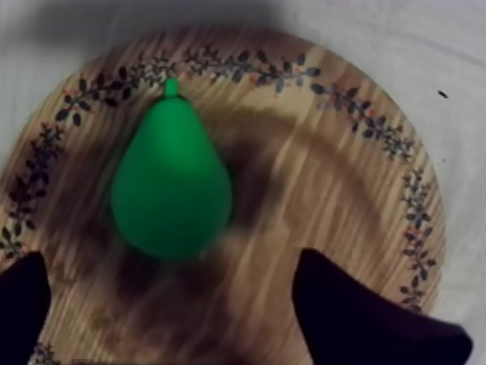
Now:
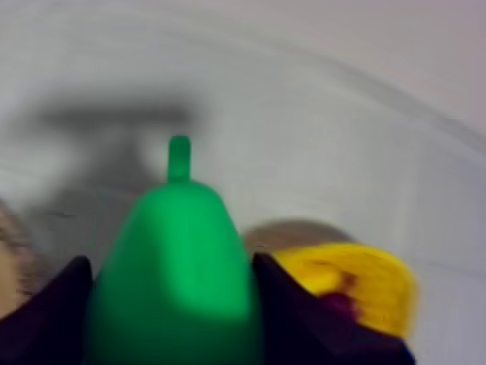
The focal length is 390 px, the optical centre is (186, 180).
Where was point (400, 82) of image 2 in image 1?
out of view
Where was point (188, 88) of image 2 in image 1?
out of view
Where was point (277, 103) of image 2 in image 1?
out of view
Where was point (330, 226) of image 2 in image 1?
out of view
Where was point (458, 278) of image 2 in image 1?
out of view
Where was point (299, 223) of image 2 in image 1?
out of view
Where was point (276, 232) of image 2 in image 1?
out of view
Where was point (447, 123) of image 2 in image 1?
out of view
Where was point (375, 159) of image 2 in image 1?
out of view
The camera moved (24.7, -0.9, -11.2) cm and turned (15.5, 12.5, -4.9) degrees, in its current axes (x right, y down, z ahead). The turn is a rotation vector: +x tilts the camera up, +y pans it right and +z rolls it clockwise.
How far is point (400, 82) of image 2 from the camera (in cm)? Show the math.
Match in image 1: out of view, so can't triangulate
Depth by eye ~ 43.2 cm
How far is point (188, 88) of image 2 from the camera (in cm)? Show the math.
Match in image 1: out of view, so can't triangulate
Depth by eye ~ 39.8 cm
